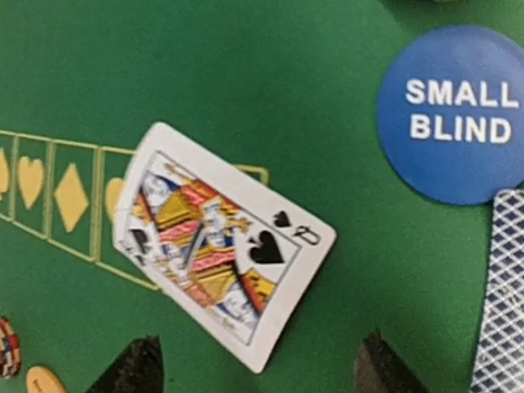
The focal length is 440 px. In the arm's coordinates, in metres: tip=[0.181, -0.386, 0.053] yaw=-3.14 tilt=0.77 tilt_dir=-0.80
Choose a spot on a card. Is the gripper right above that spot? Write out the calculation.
Card: pixel (224, 245)
Spot straight below the gripper: (334, 314)
Error right in the picture: about -0.038 m
Error up in the picture: about 0.020 m
Picture right, in the arm's axes = (cos(yaw), sin(yaw)) = (cos(-3.14), sin(-3.14)) = (-1.000, -0.002)
Picture up, in the arm's axes = (-sin(yaw), cos(yaw)) = (0.002, -1.000)
Move = error right * picture right + error up * picture up = -0.038 * (-1.000, -0.002) + 0.020 * (0.002, -1.000) = (0.038, -0.020) m
Goal = tip + move = (0.181, -0.386) + (0.038, -0.020) = (0.219, -0.406) m
Distance to move = sqrt(0.038^2 + (-0.020)^2) = 0.043 m
Lined up (within 0.02 m)? 0.043 >= 0.02, so no
